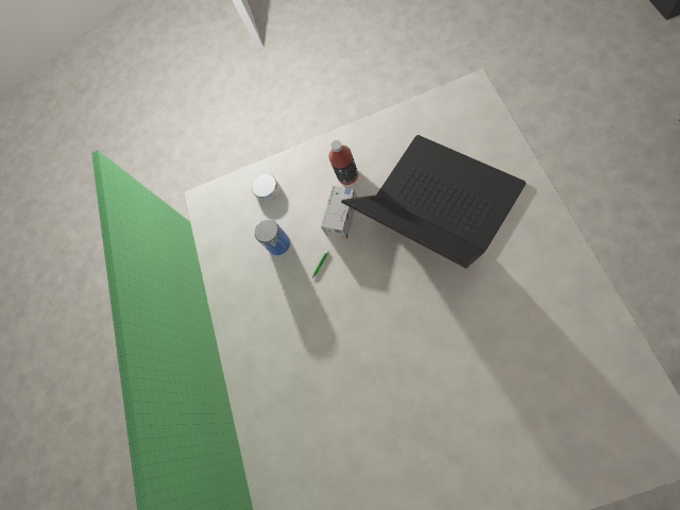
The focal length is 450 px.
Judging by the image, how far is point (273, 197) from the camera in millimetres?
1412

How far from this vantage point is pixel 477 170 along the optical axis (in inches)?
51.34

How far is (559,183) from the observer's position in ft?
6.478

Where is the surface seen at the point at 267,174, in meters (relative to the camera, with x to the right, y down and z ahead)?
(-0.229, -0.252, 1.420)

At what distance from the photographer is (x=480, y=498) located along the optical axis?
1046 mm

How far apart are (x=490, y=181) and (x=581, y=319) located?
0.439m

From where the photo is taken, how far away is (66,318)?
2265 mm

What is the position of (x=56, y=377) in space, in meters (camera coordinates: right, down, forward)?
(-1.356, 0.588, 2.166)

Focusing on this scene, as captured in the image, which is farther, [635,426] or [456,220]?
[456,220]

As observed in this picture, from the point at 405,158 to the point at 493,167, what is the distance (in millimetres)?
255

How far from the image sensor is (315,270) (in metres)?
1.308

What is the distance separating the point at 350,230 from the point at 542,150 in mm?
1198

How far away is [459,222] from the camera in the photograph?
1263 mm

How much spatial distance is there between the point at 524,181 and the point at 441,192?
8.98 inches

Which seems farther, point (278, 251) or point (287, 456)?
point (278, 251)

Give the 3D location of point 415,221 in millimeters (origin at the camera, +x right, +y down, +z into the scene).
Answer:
(206, -91, 1228)

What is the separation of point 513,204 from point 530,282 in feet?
0.736

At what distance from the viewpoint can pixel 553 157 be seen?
79.49 inches

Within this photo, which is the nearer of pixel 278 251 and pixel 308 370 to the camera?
pixel 308 370

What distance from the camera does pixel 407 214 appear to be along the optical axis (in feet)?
4.164

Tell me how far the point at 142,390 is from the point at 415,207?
0.849 meters
